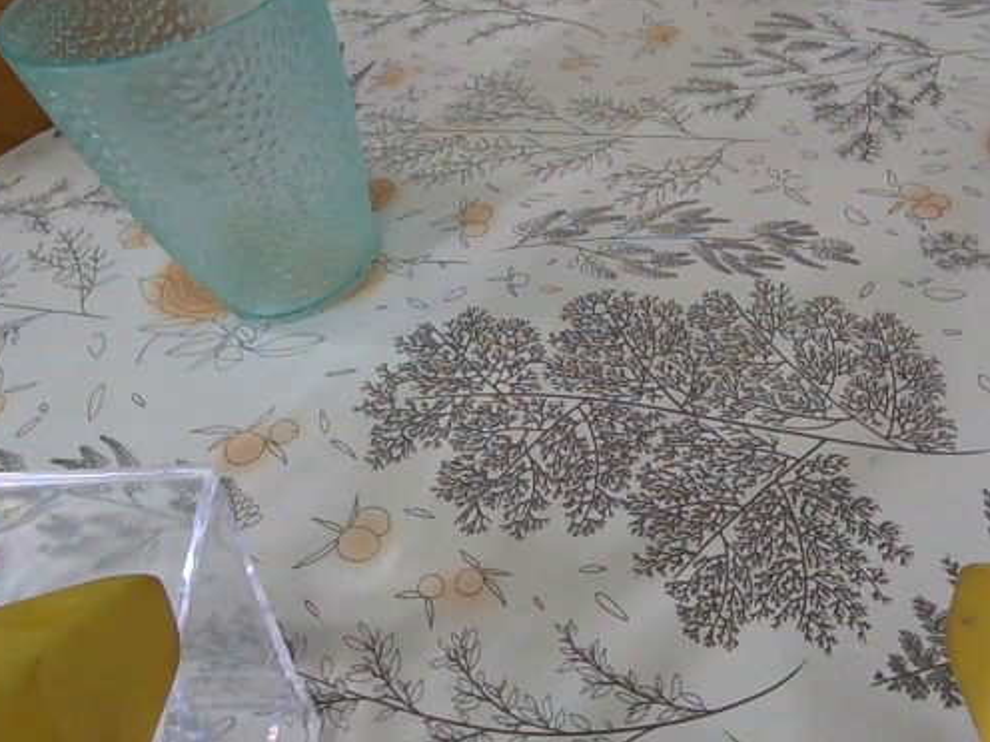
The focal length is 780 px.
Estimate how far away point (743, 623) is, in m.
0.17
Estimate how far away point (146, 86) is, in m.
0.17
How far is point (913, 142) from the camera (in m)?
0.27
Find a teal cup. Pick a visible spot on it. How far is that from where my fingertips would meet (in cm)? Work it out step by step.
Where the fingertips would meet: at (562, 609), depth ≈ 9.3 cm
Teal cup: at (200, 114), depth ≈ 17.6 cm
Ahead = object depth - fingertip depth = 17.6 - 9.3 = 8.3 cm
Right of the fingertips ≈ -8.1 cm
Down from the fingertips ≈ -8.1 cm
Total distance = √(ahead² + right² + down²) = √(8.3² + (-8.1)² + (-8.1)²) = 14.1 cm
